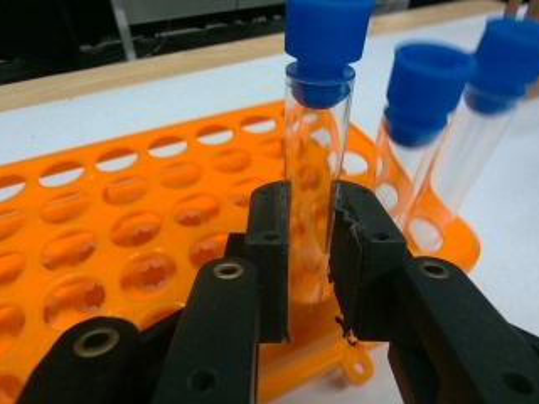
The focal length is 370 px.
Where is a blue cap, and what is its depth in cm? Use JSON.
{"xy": [432, 71], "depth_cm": 7.1}
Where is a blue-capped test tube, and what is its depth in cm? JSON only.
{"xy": [325, 26], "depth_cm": 5.5}
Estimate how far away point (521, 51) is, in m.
0.080
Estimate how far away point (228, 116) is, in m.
0.184
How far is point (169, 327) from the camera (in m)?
0.071
